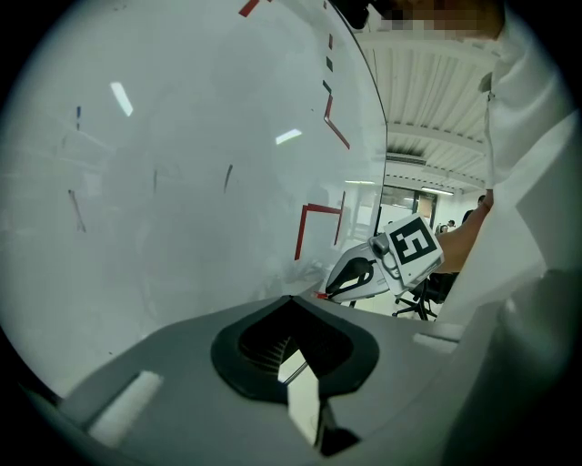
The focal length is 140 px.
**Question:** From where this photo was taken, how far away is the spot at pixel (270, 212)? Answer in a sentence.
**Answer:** The estimated depth of the spot at pixel (270, 212) from the camera is 14.4 centimetres.

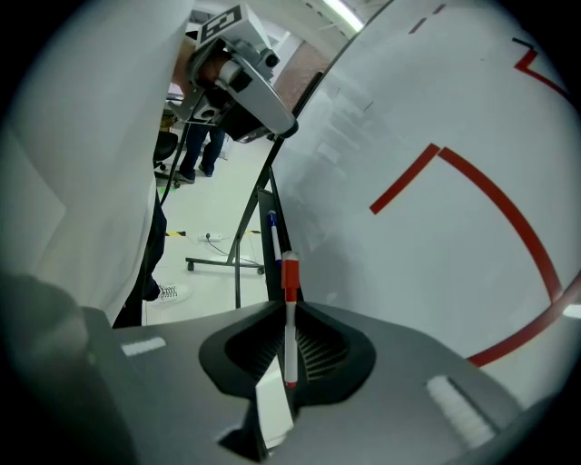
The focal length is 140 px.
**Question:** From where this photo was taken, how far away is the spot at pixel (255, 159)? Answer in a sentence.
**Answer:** The estimated depth of the spot at pixel (255, 159) from the camera is 210.9 centimetres.

